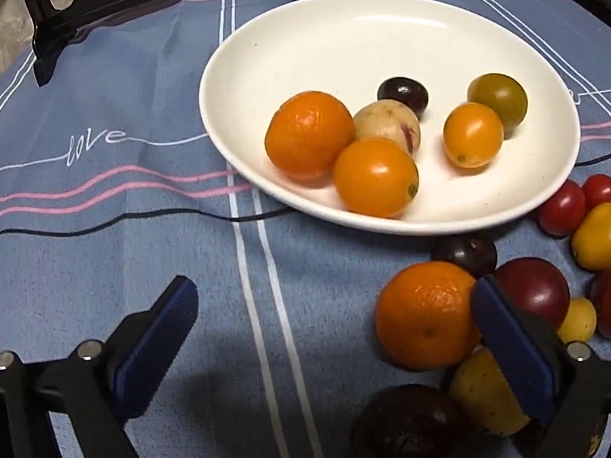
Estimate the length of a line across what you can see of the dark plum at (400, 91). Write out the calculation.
True size ≈ 3.0 cm
Edges: (382, 83), (427, 104)
Size in pixels = √((427 - 382)² + (104 - 83)²) = 50 px
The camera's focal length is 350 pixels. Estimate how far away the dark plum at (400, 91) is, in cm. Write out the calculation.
Distance from the camera = focal length · true size / size in pixels = 350 · 3.0 / 50 = 21.0 cm
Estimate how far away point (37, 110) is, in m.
0.252
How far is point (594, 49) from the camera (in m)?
0.297
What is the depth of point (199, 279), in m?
0.153
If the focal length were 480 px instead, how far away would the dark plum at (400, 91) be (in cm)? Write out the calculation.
Distance from the camera = focal length · true size / size in pixels = 480 · 3.0 / 50 = 28.8 cm
